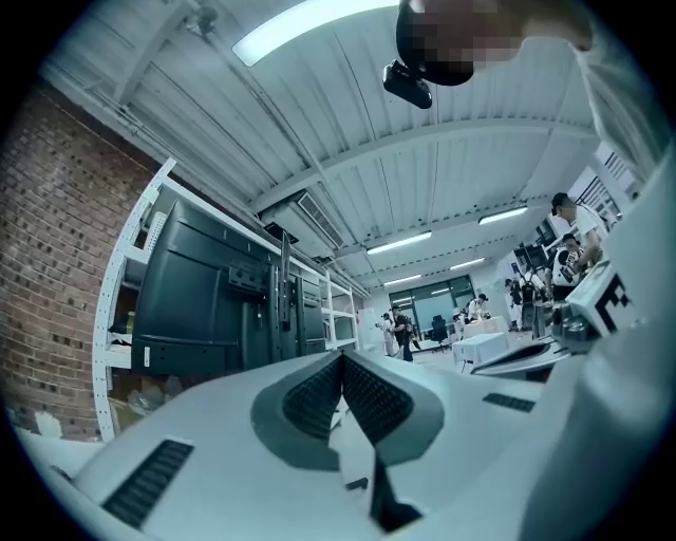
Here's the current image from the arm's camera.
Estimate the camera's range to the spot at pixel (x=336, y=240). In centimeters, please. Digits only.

260.1

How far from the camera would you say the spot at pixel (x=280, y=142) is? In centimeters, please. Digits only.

130.6

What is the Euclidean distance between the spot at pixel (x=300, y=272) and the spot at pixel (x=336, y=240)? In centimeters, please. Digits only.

150.0

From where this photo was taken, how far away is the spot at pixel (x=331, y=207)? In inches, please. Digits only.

89.6

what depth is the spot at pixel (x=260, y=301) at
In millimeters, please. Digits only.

737

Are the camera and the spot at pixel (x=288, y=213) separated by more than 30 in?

yep

